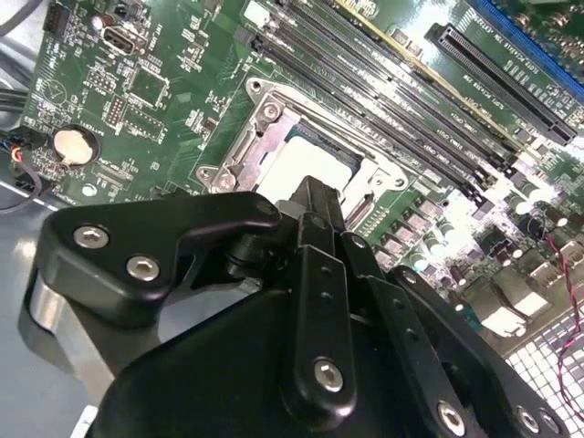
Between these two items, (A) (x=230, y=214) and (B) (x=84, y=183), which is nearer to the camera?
(A) (x=230, y=214)

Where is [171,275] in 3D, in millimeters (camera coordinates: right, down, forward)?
(-24, 12, 72)

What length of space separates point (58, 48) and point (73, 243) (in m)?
0.15

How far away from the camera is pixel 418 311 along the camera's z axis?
107 millimetres

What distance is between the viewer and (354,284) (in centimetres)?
10.4

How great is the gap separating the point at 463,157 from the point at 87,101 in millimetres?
201

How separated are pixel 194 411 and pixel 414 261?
7.64 inches

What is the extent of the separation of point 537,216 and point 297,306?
198 millimetres

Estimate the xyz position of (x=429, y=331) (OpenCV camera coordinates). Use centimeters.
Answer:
(4.0, 3.3, 10.2)

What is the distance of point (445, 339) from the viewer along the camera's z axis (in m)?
0.10

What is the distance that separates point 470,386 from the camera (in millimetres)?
90

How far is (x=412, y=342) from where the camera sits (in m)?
0.08

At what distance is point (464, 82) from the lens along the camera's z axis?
0.18 metres

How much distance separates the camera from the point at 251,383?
0.206 ft

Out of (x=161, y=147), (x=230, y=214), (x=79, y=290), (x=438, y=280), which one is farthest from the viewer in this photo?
(x=438, y=280)

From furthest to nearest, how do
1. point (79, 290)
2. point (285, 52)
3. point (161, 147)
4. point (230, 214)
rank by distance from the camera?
point (161, 147), point (285, 52), point (230, 214), point (79, 290)

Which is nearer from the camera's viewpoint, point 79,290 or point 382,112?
point 79,290

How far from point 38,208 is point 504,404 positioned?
233 millimetres

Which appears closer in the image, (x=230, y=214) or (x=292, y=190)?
(x=230, y=214)

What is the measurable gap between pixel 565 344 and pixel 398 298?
167 mm

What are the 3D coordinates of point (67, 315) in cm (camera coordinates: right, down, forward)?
(-4.2, 1.9, 6.8)

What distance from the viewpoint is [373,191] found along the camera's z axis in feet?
0.66

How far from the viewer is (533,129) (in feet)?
0.61
